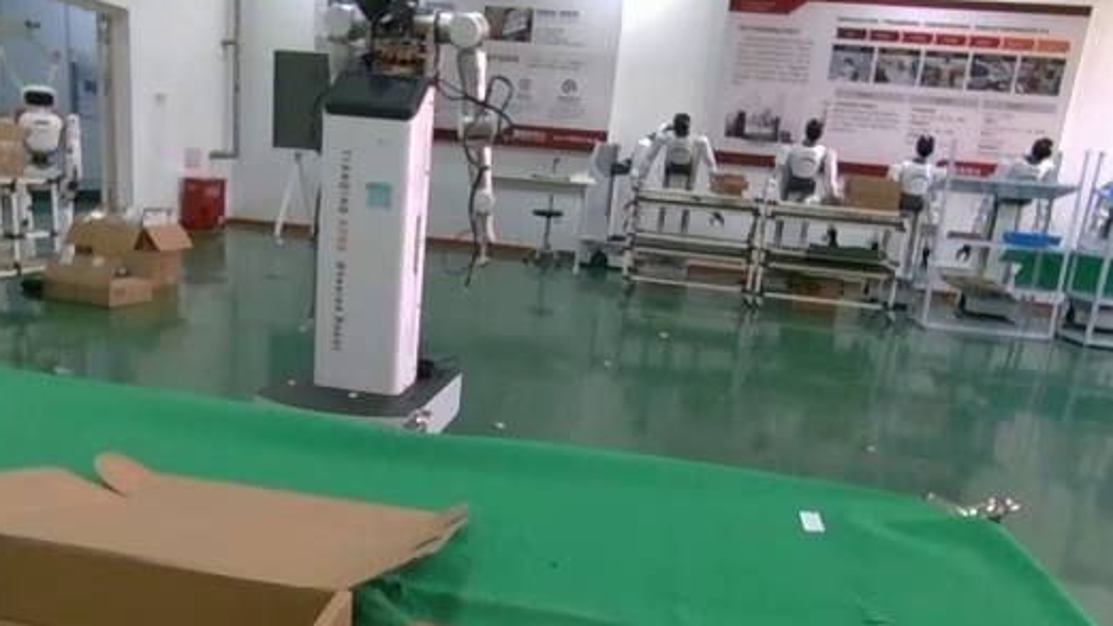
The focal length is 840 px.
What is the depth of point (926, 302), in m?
5.73
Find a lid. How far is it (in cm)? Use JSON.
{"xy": [257, 535], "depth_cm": 57.5}
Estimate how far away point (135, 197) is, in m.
6.31
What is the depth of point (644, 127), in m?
6.42
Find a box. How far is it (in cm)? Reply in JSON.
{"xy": [866, 193], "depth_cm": 581.1}
